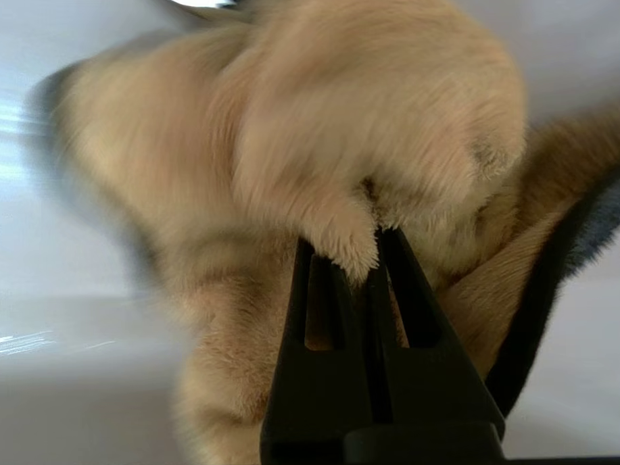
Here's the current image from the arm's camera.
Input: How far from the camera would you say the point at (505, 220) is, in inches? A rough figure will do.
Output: Roughly 5 inches.
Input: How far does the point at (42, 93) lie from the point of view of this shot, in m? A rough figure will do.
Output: Roughly 0.13 metres.
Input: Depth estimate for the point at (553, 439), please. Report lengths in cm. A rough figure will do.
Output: Roughly 18 centimetres.
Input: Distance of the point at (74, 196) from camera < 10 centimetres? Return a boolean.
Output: False
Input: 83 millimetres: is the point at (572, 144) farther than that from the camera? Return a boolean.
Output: True
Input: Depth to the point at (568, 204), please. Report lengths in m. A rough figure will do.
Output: Roughly 0.13 metres.
